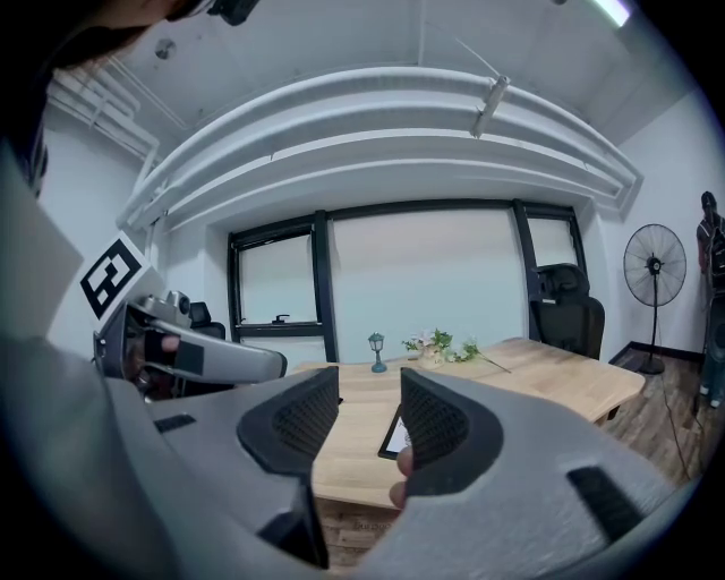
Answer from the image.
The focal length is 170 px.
Operator: distance from camera to point (480, 281)?
(A) 205 centimeters
(B) 119 centimeters
(C) 40 centimeters
(D) 69 centimeters
Robot: (B) 119 centimeters
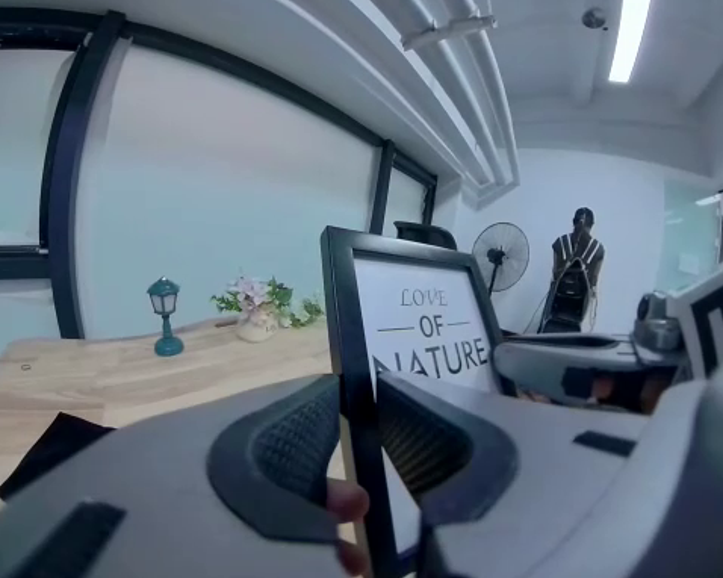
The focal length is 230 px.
Operator: distance from camera to point (437, 457)?
(A) 7 centimeters
(B) 2 centimeters
(C) 4 centimeters
(D) 1 centimeter
Robot: (A) 7 centimeters
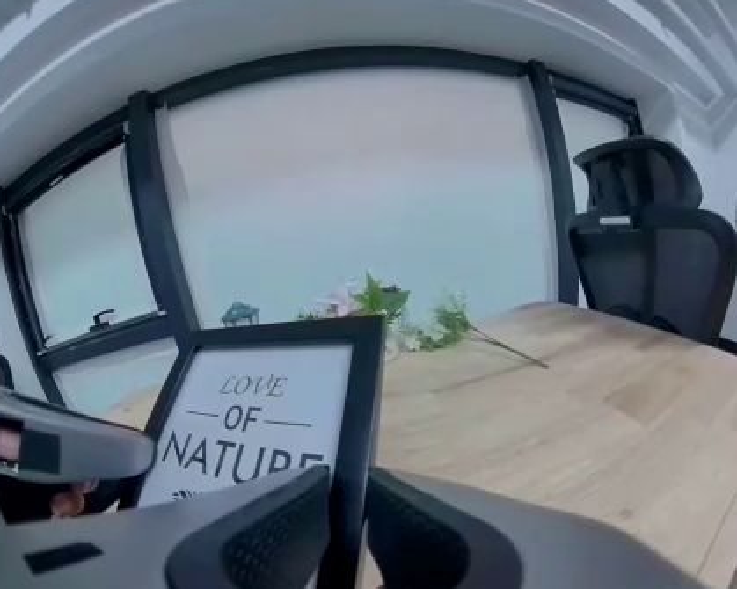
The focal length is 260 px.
Operator: distance from camera to point (315, 343)?
(A) 14 centimeters
(B) 38 centimeters
(C) 23 centimeters
(D) 9 centimeters
Robot: (A) 14 centimeters
